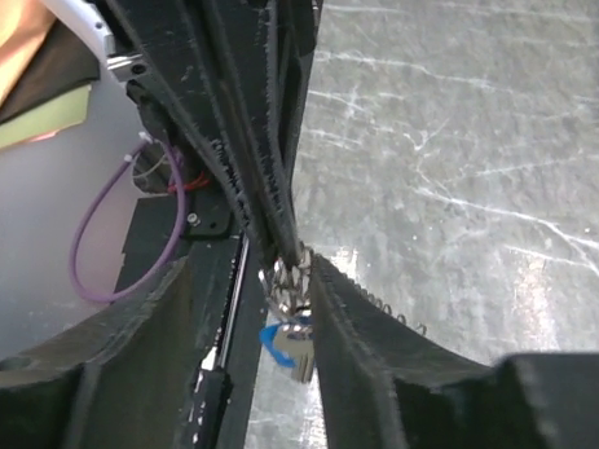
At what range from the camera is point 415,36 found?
21.62 inches

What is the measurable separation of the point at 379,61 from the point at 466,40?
89 mm

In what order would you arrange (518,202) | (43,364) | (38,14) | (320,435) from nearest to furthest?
(43,364), (320,435), (518,202), (38,14)

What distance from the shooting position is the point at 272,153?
0.468ft

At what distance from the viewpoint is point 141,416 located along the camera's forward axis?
0.092 meters

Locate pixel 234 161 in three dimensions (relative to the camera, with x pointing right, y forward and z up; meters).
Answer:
(-0.018, 0.143, 0.018)

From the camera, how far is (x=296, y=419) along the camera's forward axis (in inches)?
15.04

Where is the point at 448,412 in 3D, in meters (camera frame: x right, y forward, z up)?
(0.013, 0.045, -0.016)

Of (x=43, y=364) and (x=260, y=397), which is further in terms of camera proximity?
(x=260, y=397)

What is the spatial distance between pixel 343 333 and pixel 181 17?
88mm

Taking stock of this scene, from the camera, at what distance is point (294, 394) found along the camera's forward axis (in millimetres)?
392

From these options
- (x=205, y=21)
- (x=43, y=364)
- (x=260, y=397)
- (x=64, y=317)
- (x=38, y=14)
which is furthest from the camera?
(x=38, y=14)

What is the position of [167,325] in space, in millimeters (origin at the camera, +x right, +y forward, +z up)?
(-29, 112, -22)

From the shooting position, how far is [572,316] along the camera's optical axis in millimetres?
369

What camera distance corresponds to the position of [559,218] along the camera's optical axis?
1.336 ft

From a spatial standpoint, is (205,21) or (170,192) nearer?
(205,21)

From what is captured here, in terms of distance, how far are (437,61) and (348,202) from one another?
7.28 inches

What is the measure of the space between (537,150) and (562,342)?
165 millimetres

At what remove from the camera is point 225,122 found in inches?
5.47

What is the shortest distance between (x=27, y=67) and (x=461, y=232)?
659 millimetres

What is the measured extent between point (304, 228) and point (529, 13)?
0.322 m

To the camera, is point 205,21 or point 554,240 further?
point 554,240

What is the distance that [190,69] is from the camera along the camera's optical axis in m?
0.132
